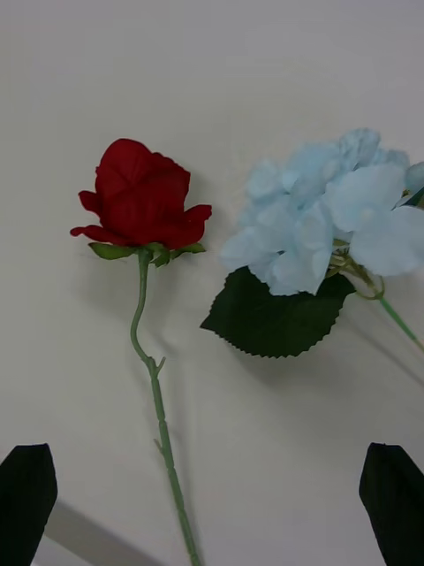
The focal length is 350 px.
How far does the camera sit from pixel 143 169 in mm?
227

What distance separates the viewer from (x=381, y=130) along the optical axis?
305mm

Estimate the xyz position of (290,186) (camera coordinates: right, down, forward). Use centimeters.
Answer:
(4.7, -5.7, 20.1)

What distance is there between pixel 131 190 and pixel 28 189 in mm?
125

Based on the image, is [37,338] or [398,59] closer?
[37,338]

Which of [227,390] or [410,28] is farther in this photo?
[410,28]

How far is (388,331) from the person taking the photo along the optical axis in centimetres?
27.6

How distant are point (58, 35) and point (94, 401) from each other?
32.8cm

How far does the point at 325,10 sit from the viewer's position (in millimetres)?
325

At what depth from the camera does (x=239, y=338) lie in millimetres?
265

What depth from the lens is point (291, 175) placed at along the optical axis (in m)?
0.203

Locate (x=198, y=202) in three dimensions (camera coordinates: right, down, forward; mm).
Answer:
(-10, -68, 292)

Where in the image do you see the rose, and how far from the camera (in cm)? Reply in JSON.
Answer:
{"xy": [141, 196], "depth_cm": 22.4}

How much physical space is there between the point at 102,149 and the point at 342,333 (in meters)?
0.254

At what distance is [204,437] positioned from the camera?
262 mm

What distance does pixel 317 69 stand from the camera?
31.4 centimetres

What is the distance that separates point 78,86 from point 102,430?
29.5cm

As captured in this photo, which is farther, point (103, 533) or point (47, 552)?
point (103, 533)
